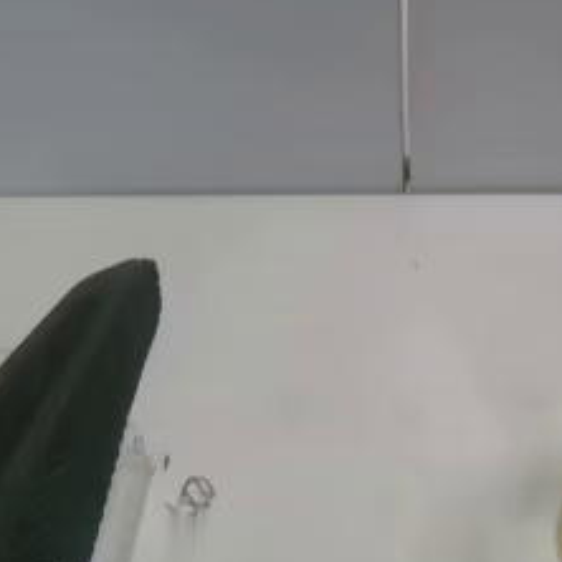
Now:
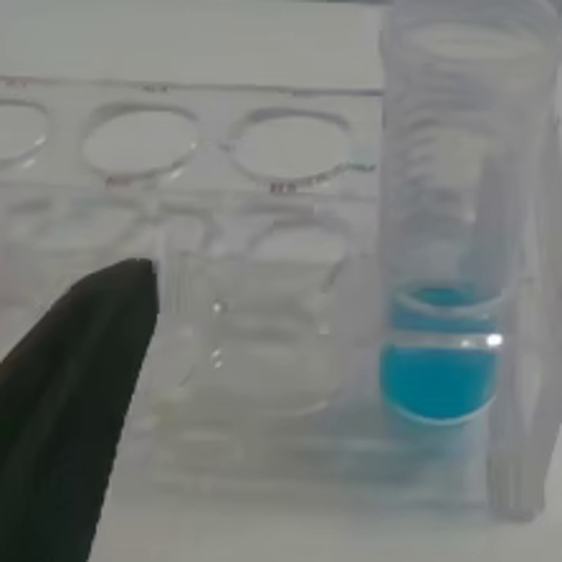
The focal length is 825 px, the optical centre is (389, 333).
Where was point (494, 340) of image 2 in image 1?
hidden
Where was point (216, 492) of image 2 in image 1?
out of view
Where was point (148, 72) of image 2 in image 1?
out of view
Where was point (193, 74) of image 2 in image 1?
out of view
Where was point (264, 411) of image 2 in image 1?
out of view
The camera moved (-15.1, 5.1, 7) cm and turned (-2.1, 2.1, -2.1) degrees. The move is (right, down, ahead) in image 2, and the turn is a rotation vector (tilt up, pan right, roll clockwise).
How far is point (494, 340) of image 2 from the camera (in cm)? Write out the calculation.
Same point in image 1: hidden, so can't triangulate
Depth ≈ 18.2 cm
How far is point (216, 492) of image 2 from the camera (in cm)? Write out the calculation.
Same point in image 1: out of view, so can't triangulate
Depth ≈ 21.6 cm
